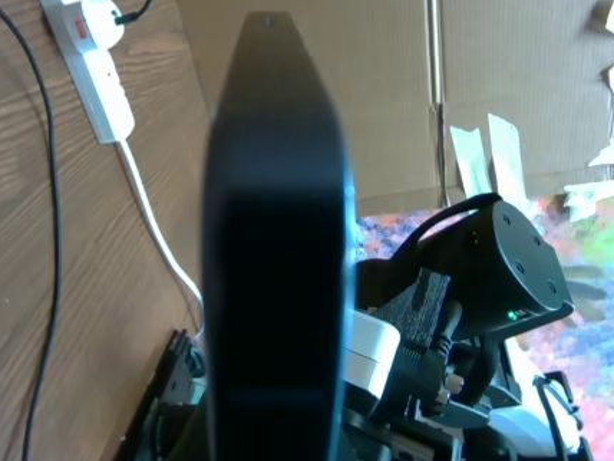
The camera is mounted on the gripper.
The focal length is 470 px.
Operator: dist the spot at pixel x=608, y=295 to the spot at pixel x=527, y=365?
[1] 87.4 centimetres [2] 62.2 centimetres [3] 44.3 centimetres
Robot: 1
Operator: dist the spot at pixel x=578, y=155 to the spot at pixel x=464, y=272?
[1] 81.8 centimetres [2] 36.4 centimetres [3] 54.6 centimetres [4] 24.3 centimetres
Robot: 1
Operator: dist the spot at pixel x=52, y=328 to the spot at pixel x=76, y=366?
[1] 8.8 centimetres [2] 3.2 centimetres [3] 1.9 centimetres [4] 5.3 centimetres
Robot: 4
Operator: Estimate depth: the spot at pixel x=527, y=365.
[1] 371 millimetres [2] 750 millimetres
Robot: 1
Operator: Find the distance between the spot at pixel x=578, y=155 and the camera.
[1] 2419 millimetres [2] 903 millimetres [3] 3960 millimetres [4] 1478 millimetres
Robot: 2
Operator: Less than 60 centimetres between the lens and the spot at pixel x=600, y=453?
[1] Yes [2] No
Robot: 2
